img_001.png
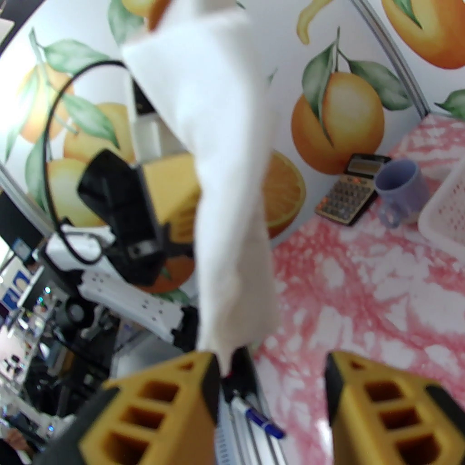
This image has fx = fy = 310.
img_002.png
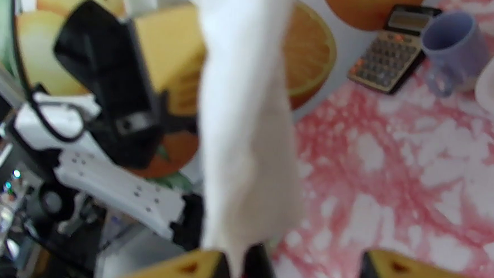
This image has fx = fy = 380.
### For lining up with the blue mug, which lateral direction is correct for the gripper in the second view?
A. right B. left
A. right

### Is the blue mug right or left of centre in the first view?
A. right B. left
A. right

